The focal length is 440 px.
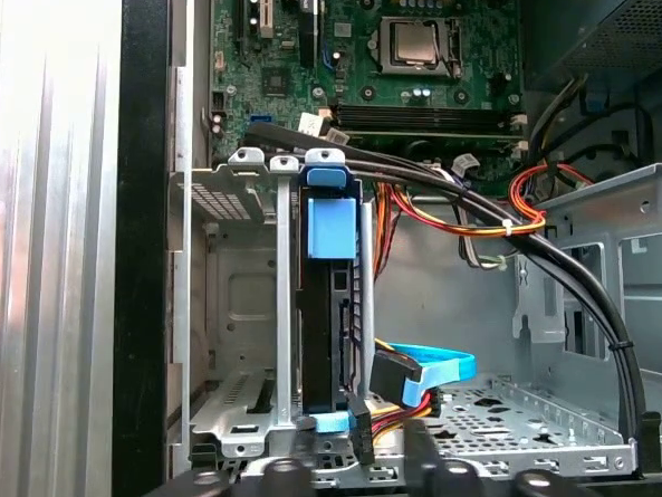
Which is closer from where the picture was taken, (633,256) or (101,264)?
(633,256)

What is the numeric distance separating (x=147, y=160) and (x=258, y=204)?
105 mm

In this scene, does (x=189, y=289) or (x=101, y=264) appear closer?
(x=189, y=289)

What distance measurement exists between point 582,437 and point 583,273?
0.282ft

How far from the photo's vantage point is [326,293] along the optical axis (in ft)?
0.635

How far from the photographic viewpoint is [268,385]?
282mm

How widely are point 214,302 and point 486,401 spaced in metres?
0.209

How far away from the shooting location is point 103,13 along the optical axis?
35.7 centimetres

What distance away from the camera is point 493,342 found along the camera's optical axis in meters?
0.352

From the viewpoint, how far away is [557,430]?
0.235 meters

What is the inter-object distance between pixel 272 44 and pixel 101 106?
0.470 ft

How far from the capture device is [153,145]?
0.172 metres

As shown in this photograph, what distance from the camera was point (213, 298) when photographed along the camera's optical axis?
1.097 feet

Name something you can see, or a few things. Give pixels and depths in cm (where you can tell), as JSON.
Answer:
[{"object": "disk", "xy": [327, 312], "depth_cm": 19.3}, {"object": "blue data cable", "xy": [431, 373]}]

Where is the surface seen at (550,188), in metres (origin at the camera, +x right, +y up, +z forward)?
(0.167, 0.046, 0.332)

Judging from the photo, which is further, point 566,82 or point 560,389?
point 566,82

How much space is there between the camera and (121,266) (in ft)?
0.547

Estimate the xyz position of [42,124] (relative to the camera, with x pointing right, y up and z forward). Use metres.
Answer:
(-0.223, 0.096, 0.344)
